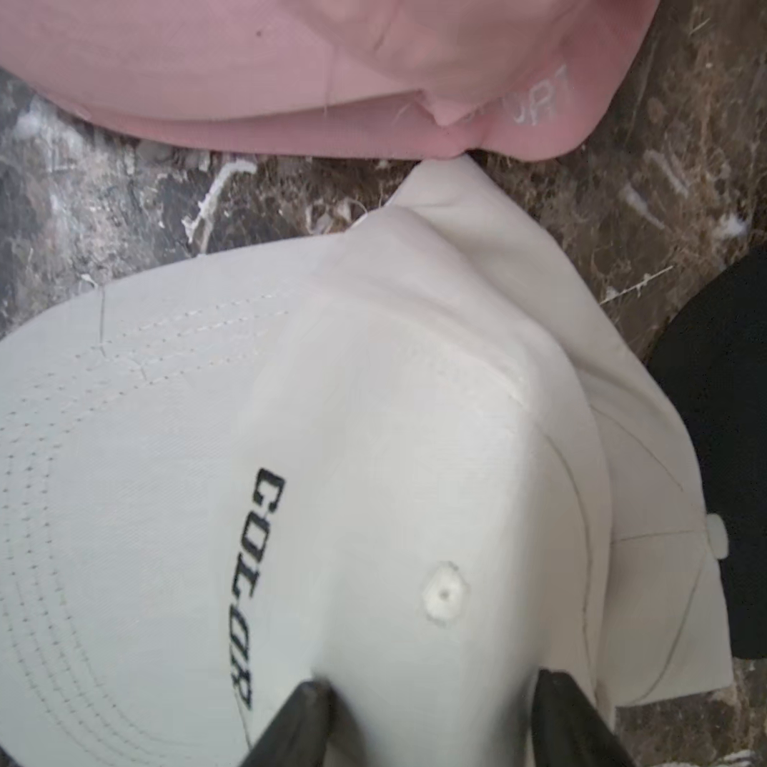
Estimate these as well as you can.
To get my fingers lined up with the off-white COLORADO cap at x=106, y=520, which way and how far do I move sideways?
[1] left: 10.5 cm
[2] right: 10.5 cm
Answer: 1
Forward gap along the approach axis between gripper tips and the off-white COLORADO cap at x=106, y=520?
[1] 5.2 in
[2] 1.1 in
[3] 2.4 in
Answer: 3
